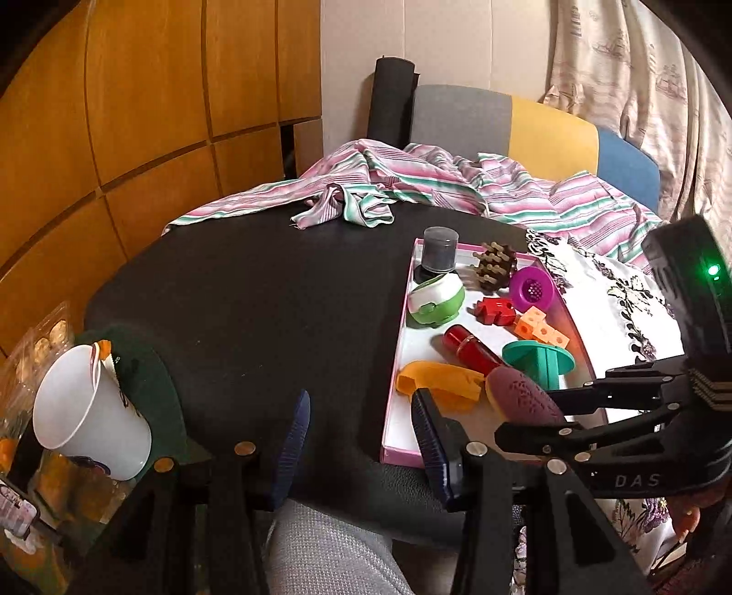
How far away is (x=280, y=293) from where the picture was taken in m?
0.338

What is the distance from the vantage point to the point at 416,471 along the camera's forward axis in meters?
0.186

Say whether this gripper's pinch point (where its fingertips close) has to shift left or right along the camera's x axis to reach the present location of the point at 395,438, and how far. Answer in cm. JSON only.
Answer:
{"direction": "right", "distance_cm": 2.7}

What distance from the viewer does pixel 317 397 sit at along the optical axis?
0.234 m

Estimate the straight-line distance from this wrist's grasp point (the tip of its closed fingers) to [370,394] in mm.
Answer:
108

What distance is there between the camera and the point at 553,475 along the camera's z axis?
5.9 cm

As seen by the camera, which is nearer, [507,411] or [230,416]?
[507,411]

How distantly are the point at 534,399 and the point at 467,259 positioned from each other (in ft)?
0.896

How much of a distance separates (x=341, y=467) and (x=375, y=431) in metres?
0.040

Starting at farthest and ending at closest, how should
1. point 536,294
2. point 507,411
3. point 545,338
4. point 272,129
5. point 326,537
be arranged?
point 272,129
point 536,294
point 545,338
point 326,537
point 507,411

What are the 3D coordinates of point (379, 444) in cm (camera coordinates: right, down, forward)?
(1.5, 9.6, 20.3)

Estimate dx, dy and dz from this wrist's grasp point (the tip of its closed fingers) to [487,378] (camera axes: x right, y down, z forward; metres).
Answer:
(0.082, 0.003, 0.033)

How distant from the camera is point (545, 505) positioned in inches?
2.02

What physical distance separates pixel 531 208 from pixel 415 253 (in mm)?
504

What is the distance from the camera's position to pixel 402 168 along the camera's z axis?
0.629 metres

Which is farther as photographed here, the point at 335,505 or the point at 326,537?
the point at 326,537

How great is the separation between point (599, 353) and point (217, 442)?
41.6cm

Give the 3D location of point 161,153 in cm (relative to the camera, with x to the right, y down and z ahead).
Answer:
(-50.3, -42.3, 48.6)

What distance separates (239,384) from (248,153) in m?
0.899

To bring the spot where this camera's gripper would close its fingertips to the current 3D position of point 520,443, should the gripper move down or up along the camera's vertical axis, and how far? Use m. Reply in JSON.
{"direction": "down", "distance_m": 0.034}

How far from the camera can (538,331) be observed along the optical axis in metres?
0.247

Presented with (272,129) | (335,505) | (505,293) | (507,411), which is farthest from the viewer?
(272,129)

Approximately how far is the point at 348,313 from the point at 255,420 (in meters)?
0.152

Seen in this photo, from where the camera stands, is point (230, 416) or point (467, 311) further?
point (467, 311)

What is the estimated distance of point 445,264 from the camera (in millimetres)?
320

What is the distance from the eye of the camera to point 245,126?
0.735 metres

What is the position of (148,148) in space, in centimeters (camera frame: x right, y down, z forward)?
(-51.4, -41.8, 44.1)
